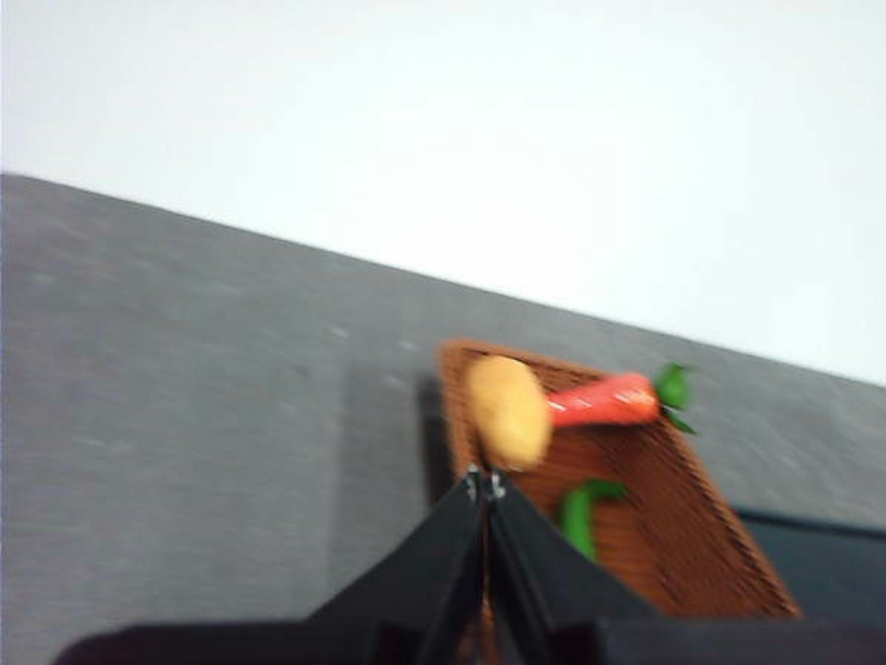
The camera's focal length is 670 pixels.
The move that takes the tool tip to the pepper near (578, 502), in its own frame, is 2.5 in to the right, 7.0 in down and 10.8 in forward.
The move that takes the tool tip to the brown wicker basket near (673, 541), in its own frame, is 5.1 in to the right, 8.3 in down and 10.8 in forward.
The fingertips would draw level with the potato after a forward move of 11.7 in.
